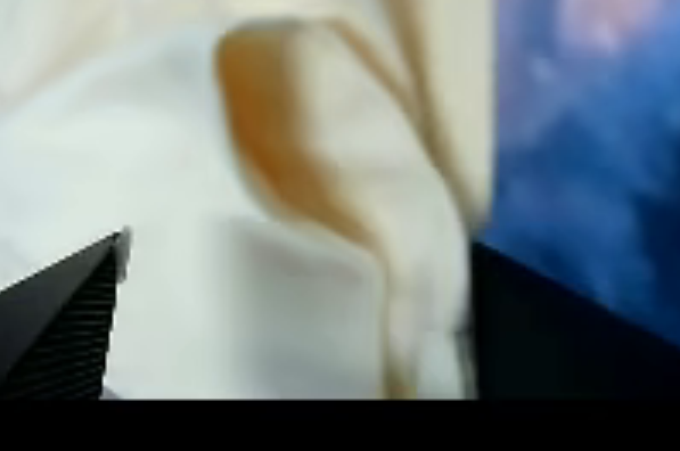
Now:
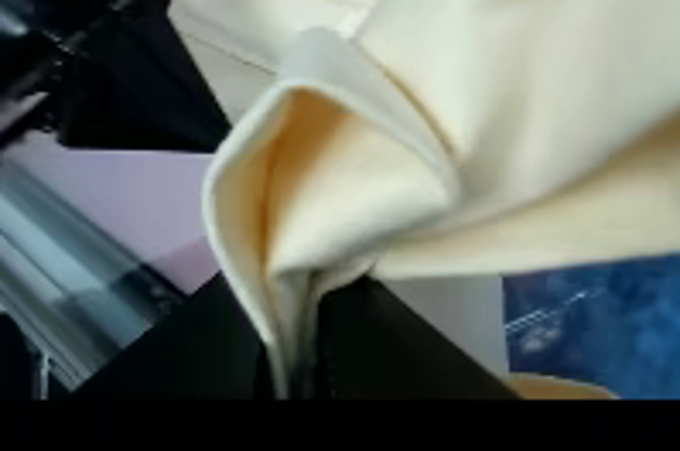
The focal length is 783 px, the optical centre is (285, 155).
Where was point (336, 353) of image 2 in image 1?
on the gripper
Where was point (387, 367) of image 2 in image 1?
on the gripper
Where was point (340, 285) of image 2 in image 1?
on the gripper
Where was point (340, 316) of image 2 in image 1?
on the gripper
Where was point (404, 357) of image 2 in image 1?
on the gripper
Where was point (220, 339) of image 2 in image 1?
on the gripper
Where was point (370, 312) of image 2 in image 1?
on the gripper
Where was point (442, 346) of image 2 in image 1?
on the gripper
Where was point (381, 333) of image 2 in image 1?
on the gripper
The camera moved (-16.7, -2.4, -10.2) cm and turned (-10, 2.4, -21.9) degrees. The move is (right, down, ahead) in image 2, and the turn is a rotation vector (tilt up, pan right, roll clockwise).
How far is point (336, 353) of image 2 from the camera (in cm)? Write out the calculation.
Match in image 1: it moves with the camera, so can't triangulate
Depth ~ 11.5 cm
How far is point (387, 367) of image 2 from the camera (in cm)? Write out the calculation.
Match in image 1: it moves with the camera, so can't triangulate
Depth ~ 10.8 cm
